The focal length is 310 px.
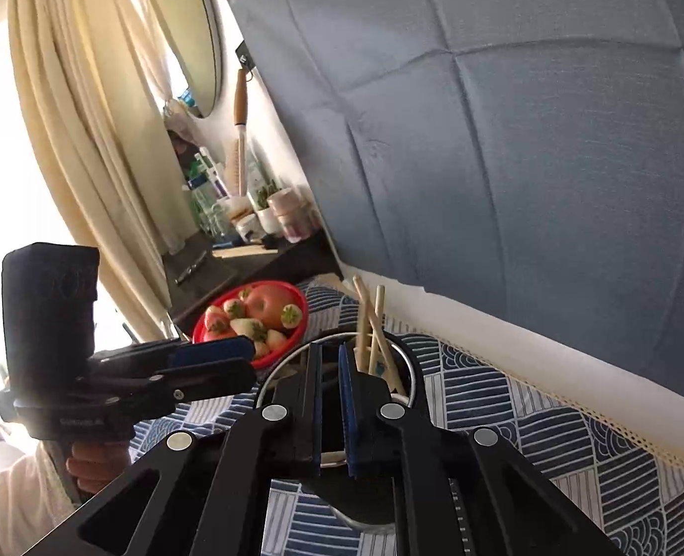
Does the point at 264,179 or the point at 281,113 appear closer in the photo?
the point at 281,113

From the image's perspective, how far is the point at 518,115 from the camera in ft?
0.64

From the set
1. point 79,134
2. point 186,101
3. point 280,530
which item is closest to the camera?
point 280,530

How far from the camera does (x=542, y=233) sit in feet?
0.79

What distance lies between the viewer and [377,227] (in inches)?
18.25

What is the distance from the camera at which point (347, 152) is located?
1.356 ft

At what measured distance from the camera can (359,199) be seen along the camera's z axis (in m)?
0.46

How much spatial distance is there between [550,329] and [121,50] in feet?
4.66

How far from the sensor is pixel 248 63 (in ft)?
1.49

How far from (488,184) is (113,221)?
3.491 ft

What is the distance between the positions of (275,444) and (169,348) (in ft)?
0.49

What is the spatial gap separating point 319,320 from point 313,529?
316 mm

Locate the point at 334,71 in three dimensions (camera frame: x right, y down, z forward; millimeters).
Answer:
(-5, -258, 323)

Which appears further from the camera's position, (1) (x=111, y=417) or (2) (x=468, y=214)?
(2) (x=468, y=214)

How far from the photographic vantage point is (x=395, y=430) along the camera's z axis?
0.07 meters

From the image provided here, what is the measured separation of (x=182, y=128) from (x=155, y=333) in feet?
2.61

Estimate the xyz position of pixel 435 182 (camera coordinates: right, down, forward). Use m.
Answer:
(0.104, -0.106, 0.319)

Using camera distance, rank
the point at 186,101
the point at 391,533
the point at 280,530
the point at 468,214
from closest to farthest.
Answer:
the point at 391,533, the point at 280,530, the point at 468,214, the point at 186,101

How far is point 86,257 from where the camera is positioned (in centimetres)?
15.4

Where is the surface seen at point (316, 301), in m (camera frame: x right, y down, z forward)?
(-0.044, 0.040, 0.528)

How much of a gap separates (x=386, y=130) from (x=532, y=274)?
0.747 ft

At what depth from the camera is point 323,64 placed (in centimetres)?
32.8

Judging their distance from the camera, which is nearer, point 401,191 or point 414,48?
point 414,48
